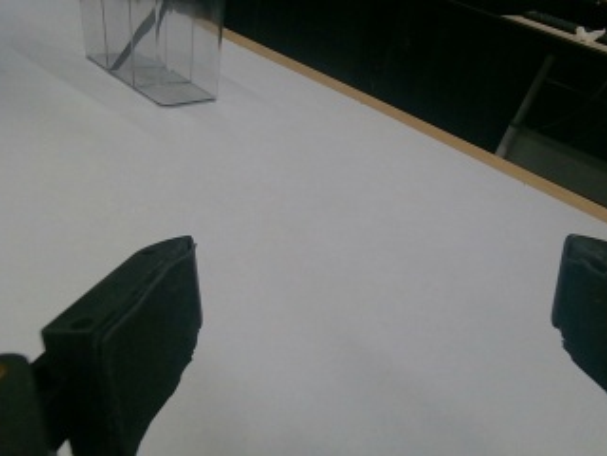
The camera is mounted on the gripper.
**Question:** Tell me how far into the scene pixel (332,65) sits, measured from the camera. Measure in inches. Leave out the unit.
**Answer:** 61.5

**Question:** depth from camera for pixel (107,29)
Measure in inches. Leave out the unit.
**Answer:** 14.4

**Question:** What's the z-distance of pixel (329,308) from the camera? Measure in inches. Leave out the unit.
**Answer:** 8.2

**Question:** Estimate the camera's range to pixel (116,325). Measure in inches. Leave out the unit.
**Answer:** 2.6

**Question:** Range to pixel (450,118)? Measure in inches. Leave out the unit.
**Answer:** 63.0

**Question:** What distance separates pixel (114,166) from the camera? Measure in inches. Leave out the unit.
**Answer:** 10.7

